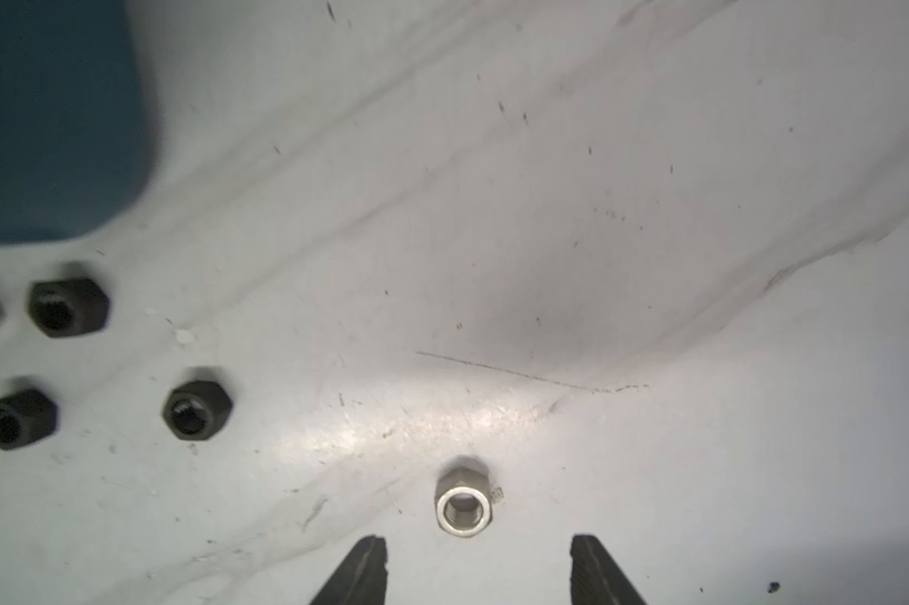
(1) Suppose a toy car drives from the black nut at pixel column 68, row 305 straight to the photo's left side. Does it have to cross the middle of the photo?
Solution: no
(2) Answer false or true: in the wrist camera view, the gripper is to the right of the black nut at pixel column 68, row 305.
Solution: true
